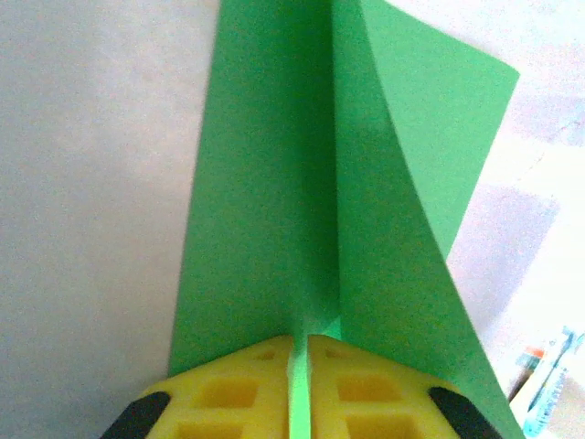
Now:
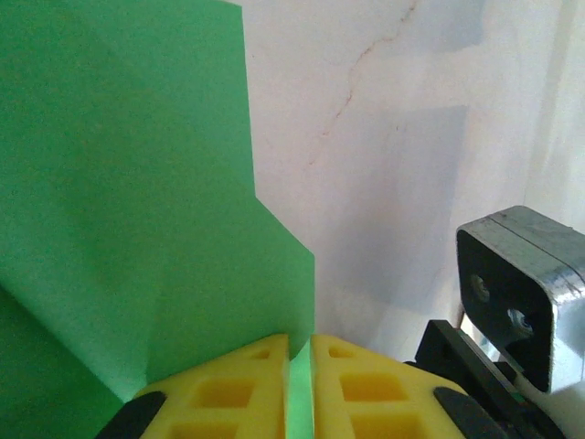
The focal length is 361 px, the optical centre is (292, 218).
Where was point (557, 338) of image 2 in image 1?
out of view
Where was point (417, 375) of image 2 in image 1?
on the gripper
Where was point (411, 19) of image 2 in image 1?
out of view
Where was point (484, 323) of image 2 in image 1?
moved
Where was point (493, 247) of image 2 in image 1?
out of view
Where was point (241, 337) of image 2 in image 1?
moved
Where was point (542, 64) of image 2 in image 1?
out of view
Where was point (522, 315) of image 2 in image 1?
out of view
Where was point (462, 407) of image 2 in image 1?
on the gripper
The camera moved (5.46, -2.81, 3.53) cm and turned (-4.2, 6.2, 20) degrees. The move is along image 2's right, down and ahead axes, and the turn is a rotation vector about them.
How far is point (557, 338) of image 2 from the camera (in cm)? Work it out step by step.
In image 1: out of view, so can't triangulate
Estimated depth ≈ 9.3 cm
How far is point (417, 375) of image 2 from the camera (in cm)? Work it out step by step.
In image 1: it moves with the camera, so can't triangulate
Estimated depth ≈ 6.8 cm
